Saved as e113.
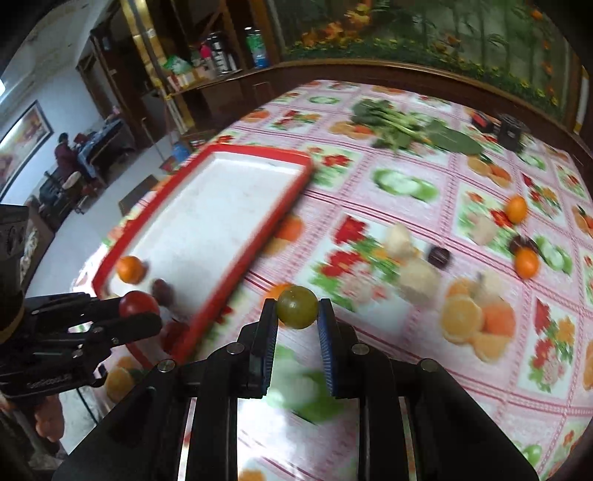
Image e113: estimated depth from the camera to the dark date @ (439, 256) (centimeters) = 17
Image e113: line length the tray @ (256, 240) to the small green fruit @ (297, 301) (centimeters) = 11
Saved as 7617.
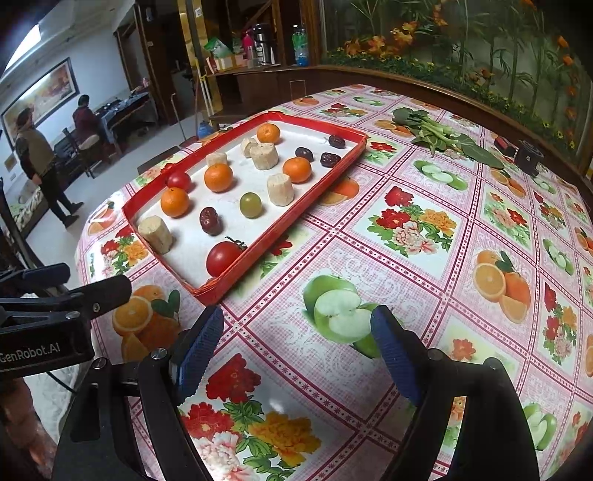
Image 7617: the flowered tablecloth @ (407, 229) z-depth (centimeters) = 21
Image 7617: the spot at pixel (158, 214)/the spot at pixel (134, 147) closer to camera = spot at pixel (158, 214)
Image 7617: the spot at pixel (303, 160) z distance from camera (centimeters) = 25
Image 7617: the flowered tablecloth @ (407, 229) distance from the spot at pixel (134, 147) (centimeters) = 367
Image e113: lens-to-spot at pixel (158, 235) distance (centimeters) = 28
